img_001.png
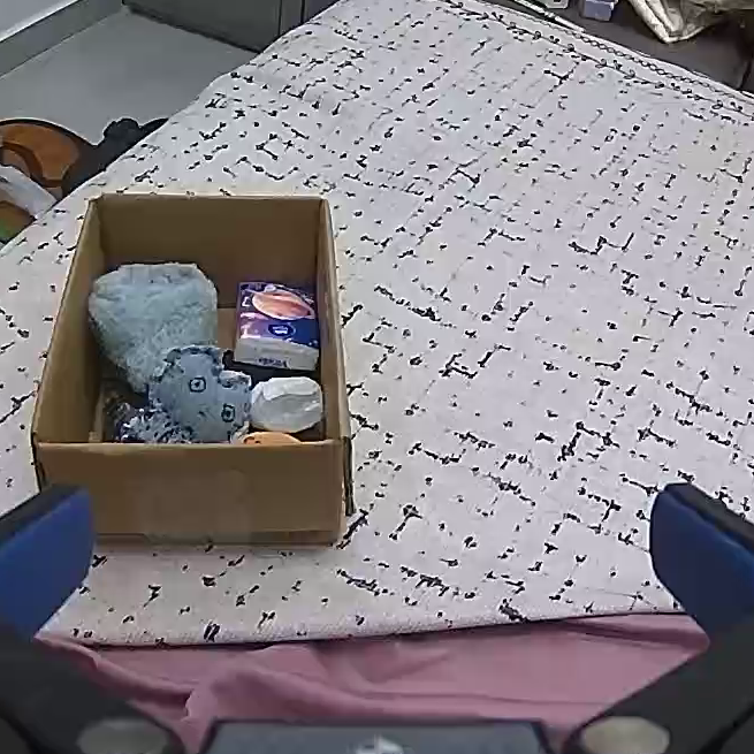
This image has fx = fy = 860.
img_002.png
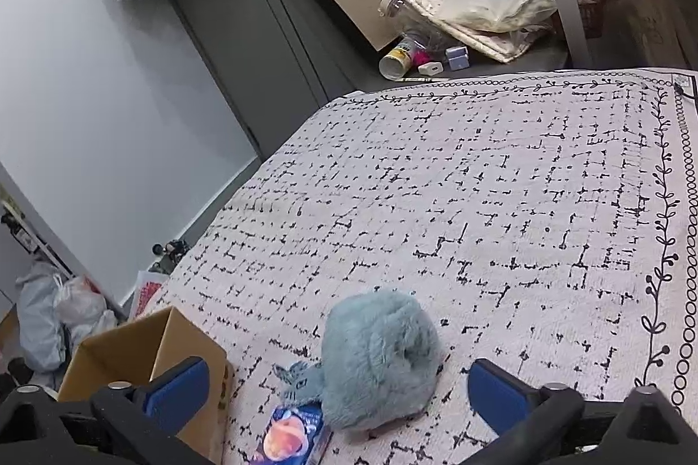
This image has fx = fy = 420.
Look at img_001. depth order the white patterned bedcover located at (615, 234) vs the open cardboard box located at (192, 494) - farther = white patterned bedcover
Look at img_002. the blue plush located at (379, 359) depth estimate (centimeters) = 24.8
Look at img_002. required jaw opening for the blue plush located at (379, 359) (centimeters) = 8.7
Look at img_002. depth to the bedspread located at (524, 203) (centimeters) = 37.9
